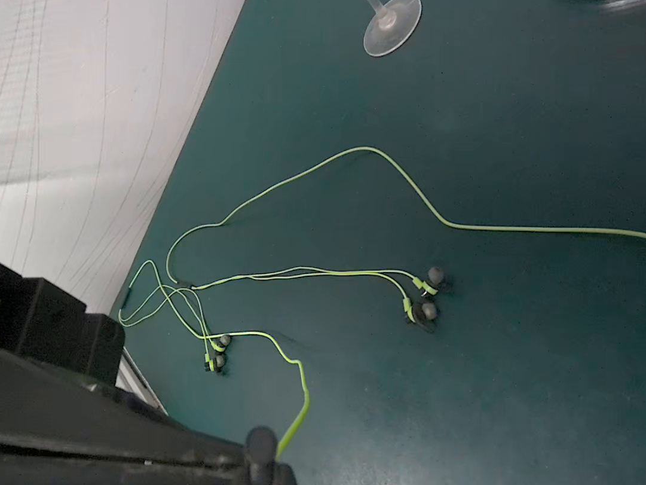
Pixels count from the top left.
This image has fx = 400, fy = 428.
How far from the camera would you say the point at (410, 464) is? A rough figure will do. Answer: 30 centimetres
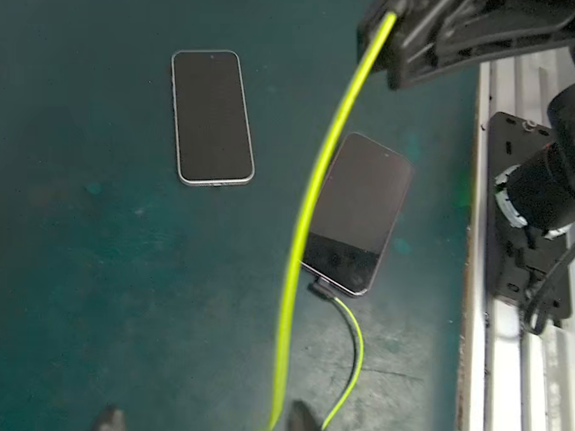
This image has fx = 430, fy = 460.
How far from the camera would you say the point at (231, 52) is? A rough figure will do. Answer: 45 centimetres
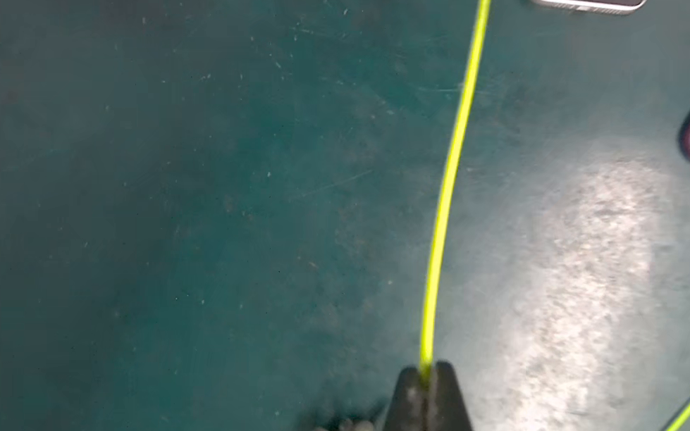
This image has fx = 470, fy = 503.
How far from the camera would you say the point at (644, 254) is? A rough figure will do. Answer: 23 centimetres
